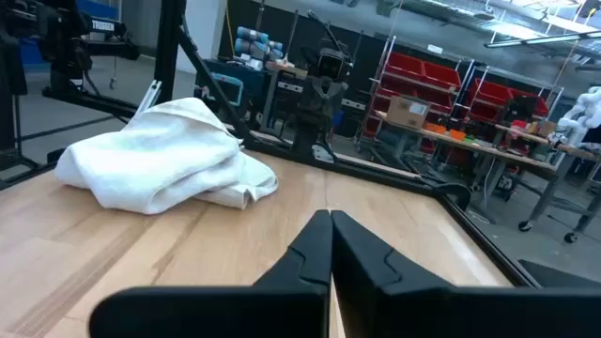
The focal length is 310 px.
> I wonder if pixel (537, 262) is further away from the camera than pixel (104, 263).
Yes.
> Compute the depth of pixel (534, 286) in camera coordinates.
45.2 cm.
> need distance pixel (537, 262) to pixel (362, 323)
333.2 cm.
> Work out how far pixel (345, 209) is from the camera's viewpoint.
57.5 cm.
